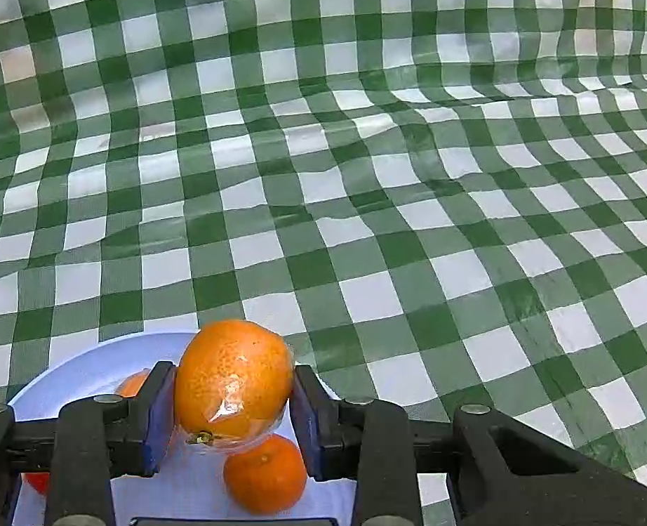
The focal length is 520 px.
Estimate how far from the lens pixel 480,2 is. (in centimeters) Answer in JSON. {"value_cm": 47.6}
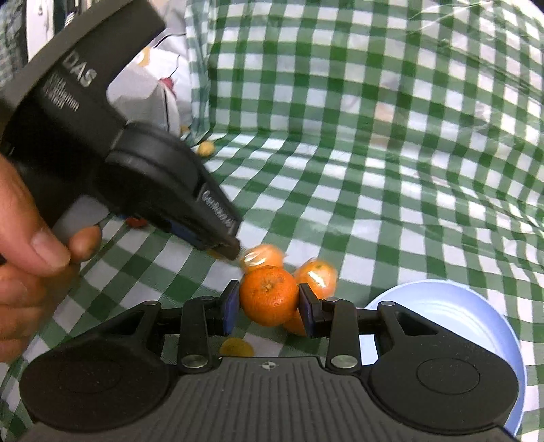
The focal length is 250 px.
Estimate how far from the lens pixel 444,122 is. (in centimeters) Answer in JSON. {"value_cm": 33.2}
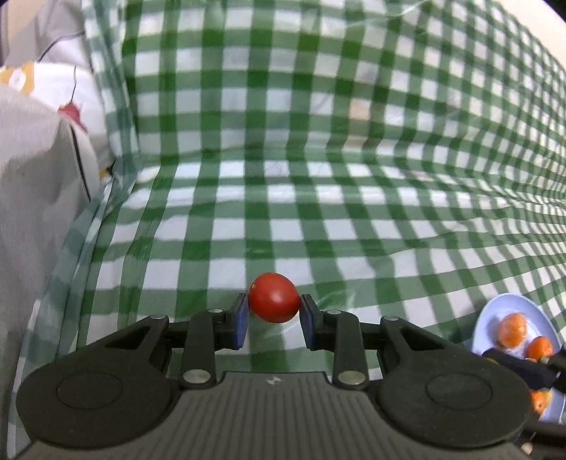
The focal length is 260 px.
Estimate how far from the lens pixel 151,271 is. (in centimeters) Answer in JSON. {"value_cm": 22.2}
